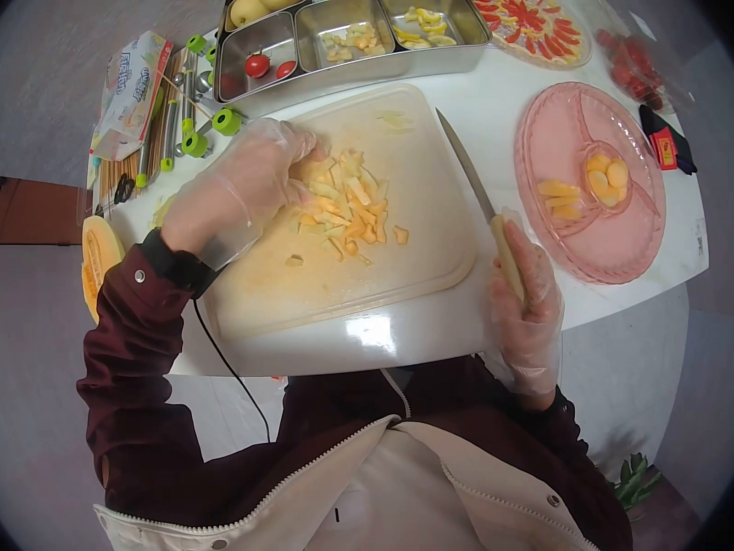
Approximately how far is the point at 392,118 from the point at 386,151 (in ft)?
0.138

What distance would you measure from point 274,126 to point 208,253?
13.1cm

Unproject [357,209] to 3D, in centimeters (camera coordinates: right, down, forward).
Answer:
(-0.9, -6.7, 28.6)

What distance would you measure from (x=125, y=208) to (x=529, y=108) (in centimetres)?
61.9

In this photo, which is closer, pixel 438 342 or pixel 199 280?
pixel 199 280

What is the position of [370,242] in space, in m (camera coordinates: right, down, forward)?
(0.004, -0.033, 0.285)

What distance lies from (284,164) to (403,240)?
0.138 m

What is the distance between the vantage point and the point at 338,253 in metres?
0.293

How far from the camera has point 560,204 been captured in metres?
0.258

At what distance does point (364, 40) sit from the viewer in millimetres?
270

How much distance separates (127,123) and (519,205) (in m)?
0.532

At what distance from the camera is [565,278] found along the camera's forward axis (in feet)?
0.875

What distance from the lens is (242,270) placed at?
0.310 meters

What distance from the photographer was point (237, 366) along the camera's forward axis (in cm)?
33.5

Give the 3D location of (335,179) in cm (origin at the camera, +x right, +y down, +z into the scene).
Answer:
(-3.4, -10.3, 29.1)

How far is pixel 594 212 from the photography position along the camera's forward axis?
23.7cm

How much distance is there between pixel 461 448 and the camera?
0.520 feet

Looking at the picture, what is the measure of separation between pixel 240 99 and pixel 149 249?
20.2cm

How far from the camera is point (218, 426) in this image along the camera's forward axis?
1187 millimetres
